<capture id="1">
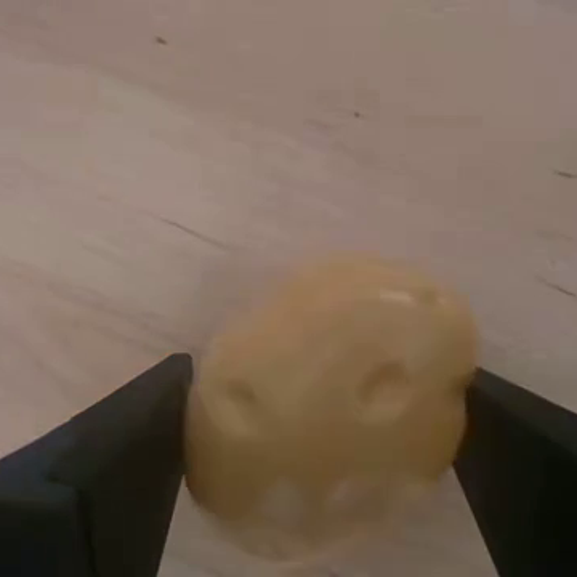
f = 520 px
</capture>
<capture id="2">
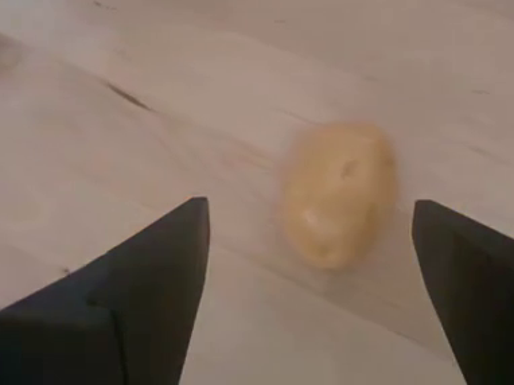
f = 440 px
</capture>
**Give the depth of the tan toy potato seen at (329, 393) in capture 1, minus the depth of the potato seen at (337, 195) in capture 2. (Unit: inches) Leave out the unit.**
-3.1

